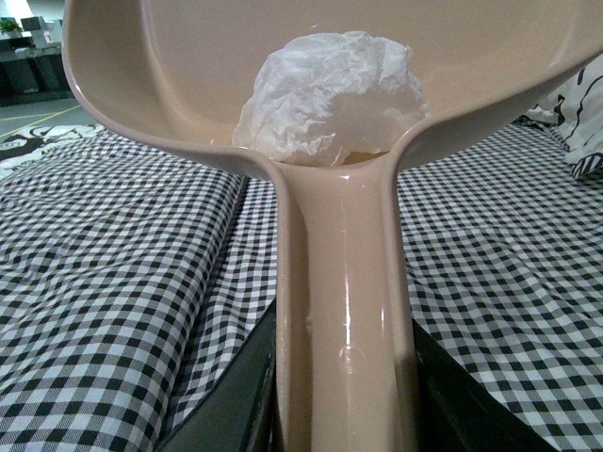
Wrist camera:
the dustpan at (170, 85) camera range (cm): 19.9
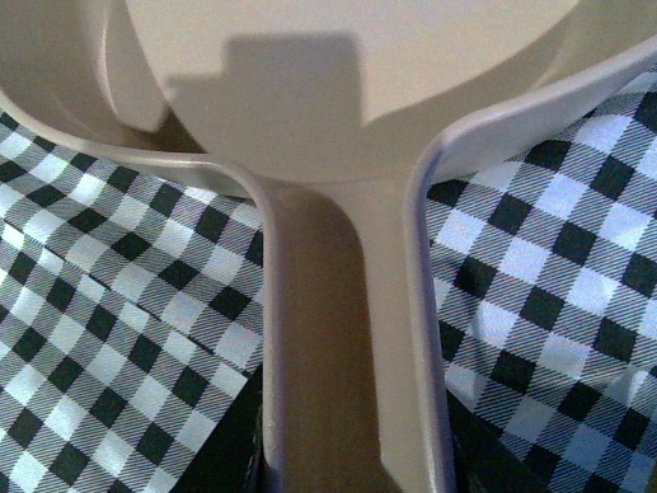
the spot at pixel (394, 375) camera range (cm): 8.4
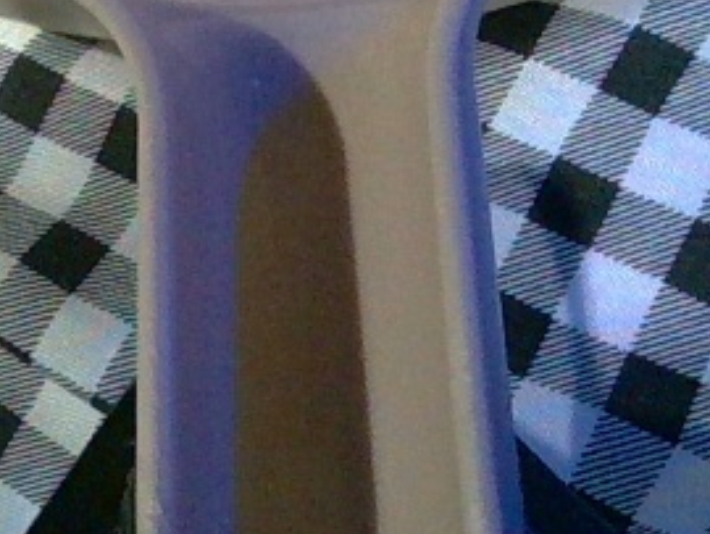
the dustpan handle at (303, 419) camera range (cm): 9.2
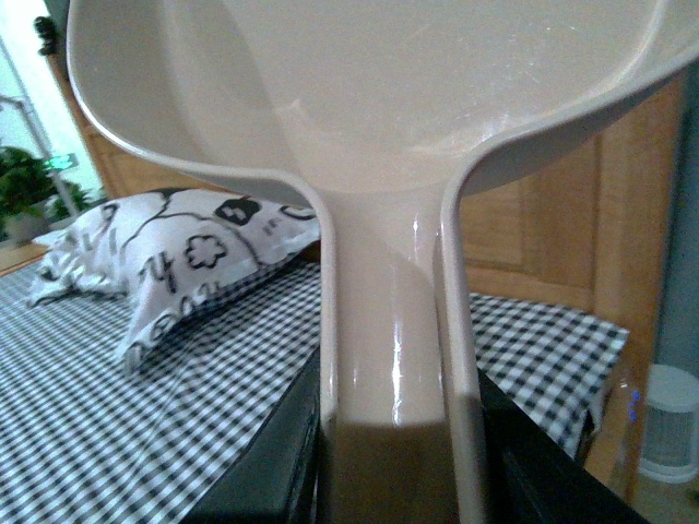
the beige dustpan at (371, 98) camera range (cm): 17.8
